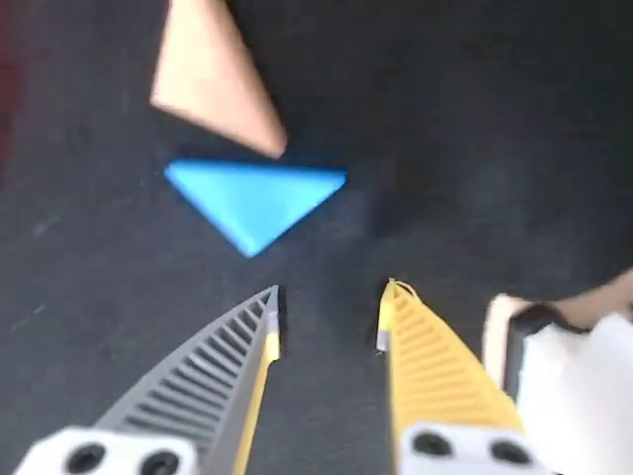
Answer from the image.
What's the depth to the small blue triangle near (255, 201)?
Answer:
Close to 13.0 cm.
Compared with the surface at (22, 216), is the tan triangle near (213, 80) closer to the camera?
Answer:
yes
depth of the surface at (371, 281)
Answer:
It's about 15.3 cm away.
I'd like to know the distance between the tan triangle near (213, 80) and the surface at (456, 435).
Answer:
I get 9.4 cm.
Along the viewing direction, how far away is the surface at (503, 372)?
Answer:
Maybe 17.3 cm.
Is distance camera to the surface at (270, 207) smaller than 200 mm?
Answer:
yes
